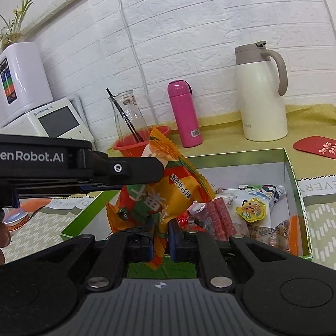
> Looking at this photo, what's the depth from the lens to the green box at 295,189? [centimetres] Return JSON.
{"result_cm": 20.1}
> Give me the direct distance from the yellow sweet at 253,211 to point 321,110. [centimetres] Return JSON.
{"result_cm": 50.7}
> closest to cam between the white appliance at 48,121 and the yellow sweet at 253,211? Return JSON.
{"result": "yellow sweet"}
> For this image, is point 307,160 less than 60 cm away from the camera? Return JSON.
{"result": true}
